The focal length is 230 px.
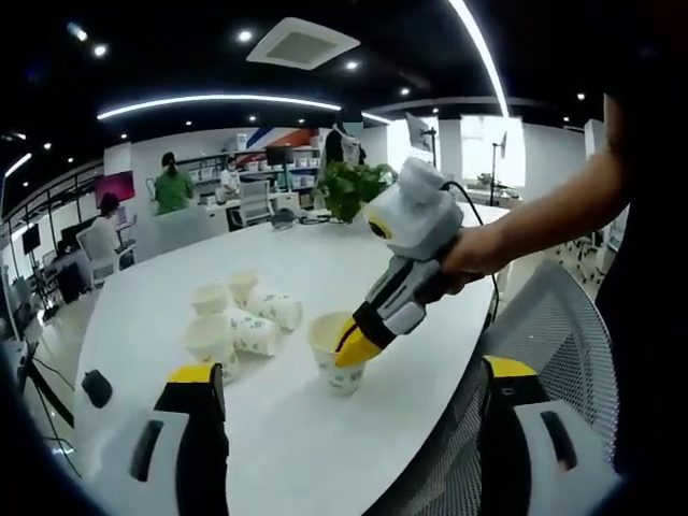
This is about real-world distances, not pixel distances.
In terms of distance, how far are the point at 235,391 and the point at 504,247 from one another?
37.0cm

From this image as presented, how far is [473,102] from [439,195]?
553.9 cm

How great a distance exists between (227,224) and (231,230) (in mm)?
244

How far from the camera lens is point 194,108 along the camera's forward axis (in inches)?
121.21

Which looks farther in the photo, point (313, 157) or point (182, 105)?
point (313, 157)

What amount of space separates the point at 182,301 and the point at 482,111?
6.330 meters

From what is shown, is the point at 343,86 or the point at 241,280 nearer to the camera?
the point at 241,280

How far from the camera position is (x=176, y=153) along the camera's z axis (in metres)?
3.601

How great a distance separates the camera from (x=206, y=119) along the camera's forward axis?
3.824 meters

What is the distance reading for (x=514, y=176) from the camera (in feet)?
13.234

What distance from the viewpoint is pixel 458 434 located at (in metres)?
0.182

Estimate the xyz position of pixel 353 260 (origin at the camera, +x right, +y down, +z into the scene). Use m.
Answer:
(0.012, 0.009, 0.669)

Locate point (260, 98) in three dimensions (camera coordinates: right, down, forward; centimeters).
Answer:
(-161.5, -290.5, 316.1)

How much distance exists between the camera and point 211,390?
67mm

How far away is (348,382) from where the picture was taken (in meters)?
0.235

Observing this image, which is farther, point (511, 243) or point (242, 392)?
point (242, 392)

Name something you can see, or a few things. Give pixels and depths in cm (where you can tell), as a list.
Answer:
- black computer mouse (92, 388)
- green potted plant (355, 192): 83.3 cm
- mesh chair (544, 333)

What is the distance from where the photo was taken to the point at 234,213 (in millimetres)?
2892
